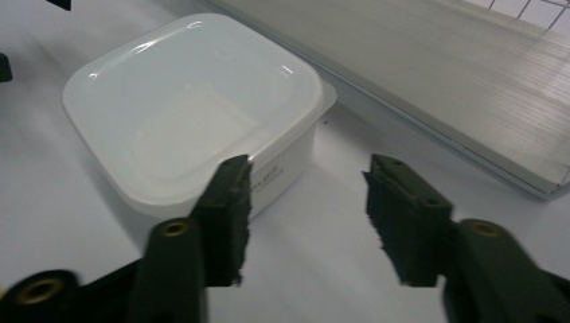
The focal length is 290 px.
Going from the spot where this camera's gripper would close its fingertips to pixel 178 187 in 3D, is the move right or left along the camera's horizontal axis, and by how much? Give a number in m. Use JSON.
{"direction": "left", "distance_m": 0.053}

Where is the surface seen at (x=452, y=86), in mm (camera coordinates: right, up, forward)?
(123, 54, 213)

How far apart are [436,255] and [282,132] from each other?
0.269 feet

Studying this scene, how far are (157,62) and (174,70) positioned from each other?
0.011 metres

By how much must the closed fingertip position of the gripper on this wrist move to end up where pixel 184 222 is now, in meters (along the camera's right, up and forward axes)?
(-0.033, -0.008, -0.042)

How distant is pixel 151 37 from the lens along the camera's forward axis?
17.5 centimetres

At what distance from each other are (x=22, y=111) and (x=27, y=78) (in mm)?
44

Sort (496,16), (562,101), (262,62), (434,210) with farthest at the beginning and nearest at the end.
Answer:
(496,16)
(562,101)
(262,62)
(434,210)

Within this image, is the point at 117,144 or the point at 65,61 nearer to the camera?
the point at 117,144

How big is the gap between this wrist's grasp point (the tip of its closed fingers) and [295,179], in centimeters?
7.9

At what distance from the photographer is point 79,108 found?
0.149 m

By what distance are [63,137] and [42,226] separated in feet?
0.243

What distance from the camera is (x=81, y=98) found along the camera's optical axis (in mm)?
152

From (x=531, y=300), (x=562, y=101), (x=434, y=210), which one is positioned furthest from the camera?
(x=562, y=101)

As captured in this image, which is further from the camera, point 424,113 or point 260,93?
point 424,113

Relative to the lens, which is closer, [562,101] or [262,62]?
[262,62]

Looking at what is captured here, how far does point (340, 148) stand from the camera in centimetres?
20.6

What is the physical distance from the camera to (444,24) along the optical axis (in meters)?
0.256

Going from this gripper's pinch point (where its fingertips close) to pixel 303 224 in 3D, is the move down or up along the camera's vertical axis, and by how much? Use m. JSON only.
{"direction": "down", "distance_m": 0.031}

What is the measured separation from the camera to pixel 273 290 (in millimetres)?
157

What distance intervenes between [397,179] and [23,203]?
0.236 meters

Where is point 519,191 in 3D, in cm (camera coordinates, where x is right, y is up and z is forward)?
(14.6, -1.9, 18.0)

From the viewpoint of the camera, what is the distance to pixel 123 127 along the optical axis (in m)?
0.143

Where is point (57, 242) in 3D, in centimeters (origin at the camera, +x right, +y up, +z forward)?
(-14.0, -5.0, 17.8)

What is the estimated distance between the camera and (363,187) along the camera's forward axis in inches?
7.41

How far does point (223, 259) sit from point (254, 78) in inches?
4.29

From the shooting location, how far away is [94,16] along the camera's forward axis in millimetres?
323
